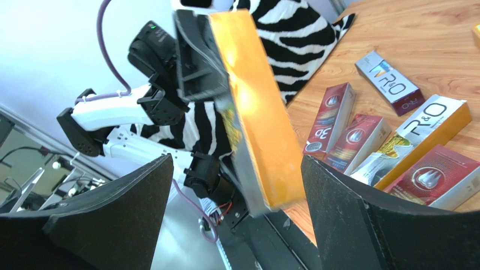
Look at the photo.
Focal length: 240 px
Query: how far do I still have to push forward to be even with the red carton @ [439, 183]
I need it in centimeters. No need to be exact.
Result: 6 cm
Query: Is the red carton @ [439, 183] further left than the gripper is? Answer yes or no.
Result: no
